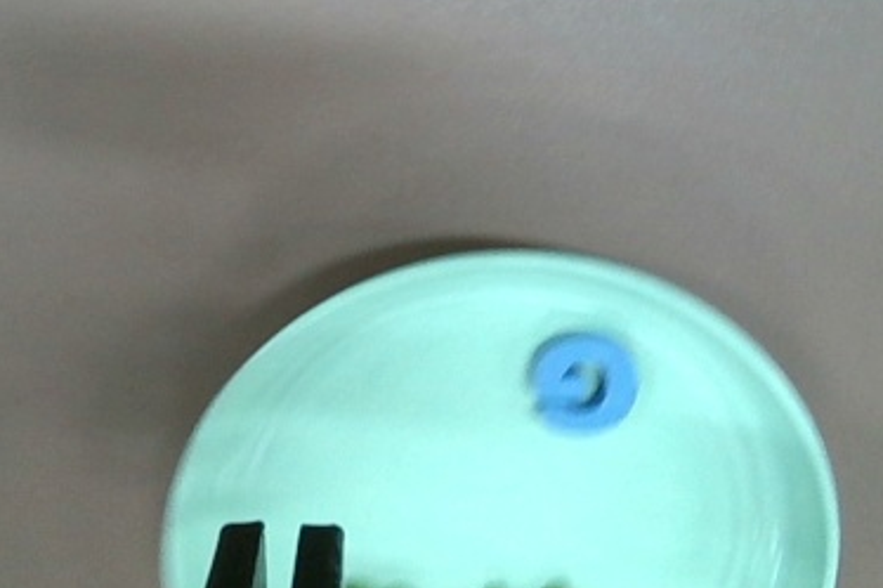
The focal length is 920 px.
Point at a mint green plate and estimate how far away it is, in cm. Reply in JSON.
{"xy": [386, 421], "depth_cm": 28.3}
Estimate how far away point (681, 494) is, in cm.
28.4
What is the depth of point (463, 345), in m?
0.276
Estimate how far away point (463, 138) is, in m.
0.265
